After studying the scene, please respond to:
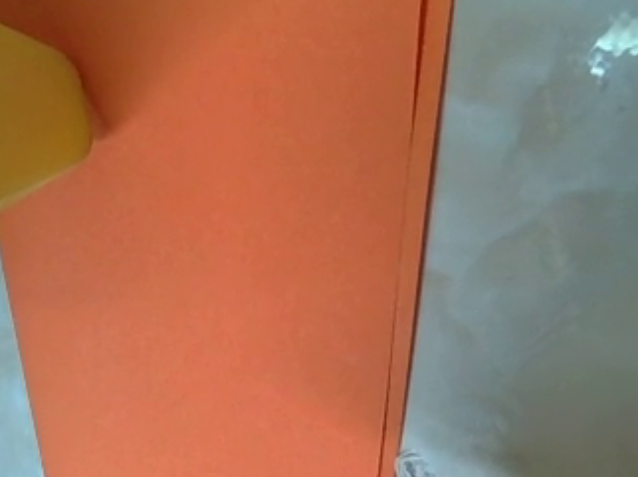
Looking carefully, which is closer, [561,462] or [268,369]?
[561,462]

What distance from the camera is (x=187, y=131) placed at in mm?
125

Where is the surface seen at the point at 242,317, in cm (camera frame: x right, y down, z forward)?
(-1.2, 1.3, 12.7)

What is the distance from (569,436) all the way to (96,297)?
10.8 centimetres

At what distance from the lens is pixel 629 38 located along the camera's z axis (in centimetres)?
7.2

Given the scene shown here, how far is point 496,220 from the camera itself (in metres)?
0.088

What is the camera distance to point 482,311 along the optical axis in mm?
92

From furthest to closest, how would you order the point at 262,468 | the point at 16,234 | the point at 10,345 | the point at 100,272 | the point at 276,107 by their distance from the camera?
the point at 10,345
the point at 16,234
the point at 100,272
the point at 262,468
the point at 276,107

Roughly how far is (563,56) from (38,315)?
0.147 m

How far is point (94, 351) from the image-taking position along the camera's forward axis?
0.563ft

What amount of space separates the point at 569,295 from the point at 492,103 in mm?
22

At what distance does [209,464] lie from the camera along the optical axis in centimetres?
14.8

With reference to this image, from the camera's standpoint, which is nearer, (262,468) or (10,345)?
(262,468)

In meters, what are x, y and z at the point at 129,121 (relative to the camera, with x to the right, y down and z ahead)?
(-0.032, -0.020, 0.136)

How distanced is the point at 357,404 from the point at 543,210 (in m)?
0.044

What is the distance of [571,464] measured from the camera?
87 mm

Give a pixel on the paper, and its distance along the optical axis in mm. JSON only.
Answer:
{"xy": [222, 157], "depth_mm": 120}

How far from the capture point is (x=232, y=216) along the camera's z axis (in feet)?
0.402
